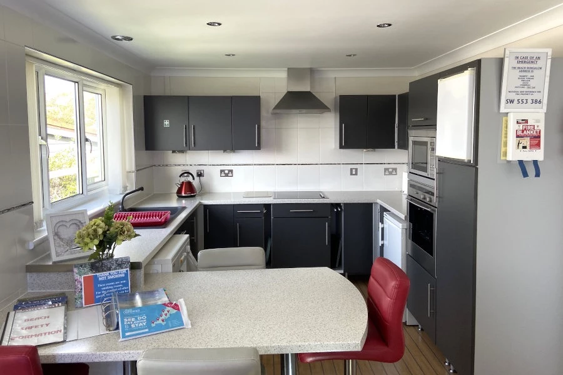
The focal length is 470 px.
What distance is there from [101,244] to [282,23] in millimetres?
1830

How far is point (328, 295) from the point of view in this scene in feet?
7.32

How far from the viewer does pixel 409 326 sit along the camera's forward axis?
3879 millimetres

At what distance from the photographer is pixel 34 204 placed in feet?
9.47

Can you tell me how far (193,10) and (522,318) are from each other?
2592mm

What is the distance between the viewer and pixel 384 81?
537 cm

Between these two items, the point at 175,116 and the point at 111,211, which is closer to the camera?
the point at 111,211

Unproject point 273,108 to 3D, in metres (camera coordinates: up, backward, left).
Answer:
(0.84, -5.01, 0.08)

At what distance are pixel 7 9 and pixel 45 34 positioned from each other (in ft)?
1.31

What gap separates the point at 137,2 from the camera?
2619mm

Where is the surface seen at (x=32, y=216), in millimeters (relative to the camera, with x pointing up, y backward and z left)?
(-159, -2588, 1364)

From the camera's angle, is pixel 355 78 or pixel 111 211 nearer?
pixel 111 211

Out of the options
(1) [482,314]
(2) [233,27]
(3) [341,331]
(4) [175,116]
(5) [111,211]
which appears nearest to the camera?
(3) [341,331]

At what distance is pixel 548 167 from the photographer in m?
2.54

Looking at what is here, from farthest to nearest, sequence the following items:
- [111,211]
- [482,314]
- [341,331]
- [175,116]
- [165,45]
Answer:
[175,116]
[165,45]
[482,314]
[111,211]
[341,331]

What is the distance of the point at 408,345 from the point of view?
3527 mm

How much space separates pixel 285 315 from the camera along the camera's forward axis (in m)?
2.00

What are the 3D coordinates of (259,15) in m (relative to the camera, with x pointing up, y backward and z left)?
(1.06, -2.92, 0.13)

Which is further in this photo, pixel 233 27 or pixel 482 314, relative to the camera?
pixel 233 27

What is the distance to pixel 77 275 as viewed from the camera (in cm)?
213

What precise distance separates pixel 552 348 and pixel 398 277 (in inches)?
48.7

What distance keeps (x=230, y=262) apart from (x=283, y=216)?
2.06 m

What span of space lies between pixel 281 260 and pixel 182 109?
6.24 feet
